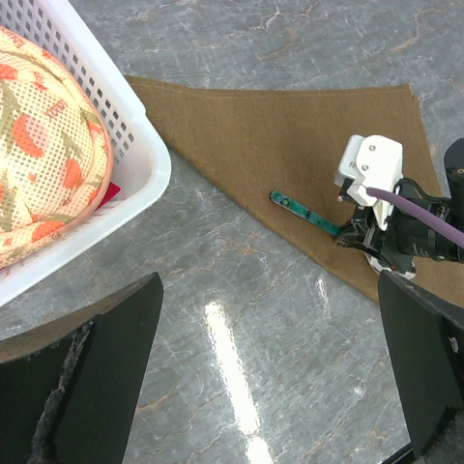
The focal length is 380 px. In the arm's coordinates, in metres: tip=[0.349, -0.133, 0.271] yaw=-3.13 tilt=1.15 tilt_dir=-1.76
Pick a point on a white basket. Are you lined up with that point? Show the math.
White basket: at (49, 23)
Going straight down, the gripper lands at: (163, 305)
Error right in the image: about -0.116 m
Error up in the image: about 0.208 m
Image right, in the arm's axes = (cos(yaw), sin(yaw)) = (cos(-3.13), sin(-3.13)) = (-1.000, -0.012)
Image up, in the arm's axes = (-sin(yaw), cos(yaw)) = (0.012, -1.000)
Move = error right * image right + error up * image up = -0.116 * (-1.000, -0.012) + 0.208 * (0.012, -1.000) = (0.118, -0.207) m
Goal = tip + move = (0.349, -0.133) + (0.118, -0.207) = (0.467, -0.340) m
Distance to move = sqrt(0.118^2 + (-0.207)^2) = 0.238 m
Lined up (within 0.02 m)? 0.238 >= 0.02, so no
